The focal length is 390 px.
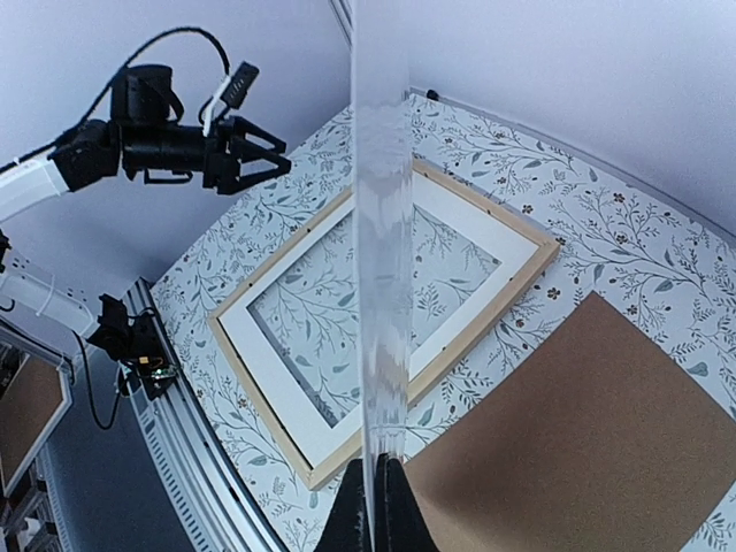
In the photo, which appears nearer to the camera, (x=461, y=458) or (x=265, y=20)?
(x=461, y=458)

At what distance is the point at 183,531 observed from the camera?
452 millimetres

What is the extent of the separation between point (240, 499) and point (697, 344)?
62.7 centimetres

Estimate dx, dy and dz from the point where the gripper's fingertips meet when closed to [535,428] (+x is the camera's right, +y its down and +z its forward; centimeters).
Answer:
(18.4, 12.1, 29.7)

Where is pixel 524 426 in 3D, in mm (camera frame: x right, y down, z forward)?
(175, 172, 397)

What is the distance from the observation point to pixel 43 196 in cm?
35.1

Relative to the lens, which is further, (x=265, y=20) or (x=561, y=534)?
(x=265, y=20)

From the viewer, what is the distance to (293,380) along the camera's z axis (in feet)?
1.702

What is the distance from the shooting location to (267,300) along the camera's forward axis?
0.622 metres

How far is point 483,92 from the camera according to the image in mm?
656

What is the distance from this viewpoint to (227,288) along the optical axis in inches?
26.45

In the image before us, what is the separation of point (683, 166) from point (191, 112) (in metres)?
0.848

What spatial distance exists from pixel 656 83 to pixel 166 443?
885 mm

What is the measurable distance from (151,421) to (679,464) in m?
0.772

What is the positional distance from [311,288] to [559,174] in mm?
429

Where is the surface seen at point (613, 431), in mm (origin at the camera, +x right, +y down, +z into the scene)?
(270, 176, 354)

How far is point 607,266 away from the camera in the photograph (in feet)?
1.486

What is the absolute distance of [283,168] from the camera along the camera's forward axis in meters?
0.441

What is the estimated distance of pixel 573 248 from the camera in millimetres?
484

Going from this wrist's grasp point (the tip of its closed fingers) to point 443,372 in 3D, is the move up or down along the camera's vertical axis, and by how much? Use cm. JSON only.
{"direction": "down", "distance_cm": 6.4}

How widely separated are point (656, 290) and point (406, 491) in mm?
493

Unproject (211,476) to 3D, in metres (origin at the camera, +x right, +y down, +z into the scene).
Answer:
(-0.233, 0.296, 0.489)

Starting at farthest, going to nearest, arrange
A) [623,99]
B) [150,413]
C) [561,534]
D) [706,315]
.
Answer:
1. [150,413]
2. [623,99]
3. [706,315]
4. [561,534]

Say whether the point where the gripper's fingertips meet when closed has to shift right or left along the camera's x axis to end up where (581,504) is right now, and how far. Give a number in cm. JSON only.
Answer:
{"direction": "right", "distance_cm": 22.5}

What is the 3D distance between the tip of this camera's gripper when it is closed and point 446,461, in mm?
363

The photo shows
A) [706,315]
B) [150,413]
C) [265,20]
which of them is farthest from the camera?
[265,20]
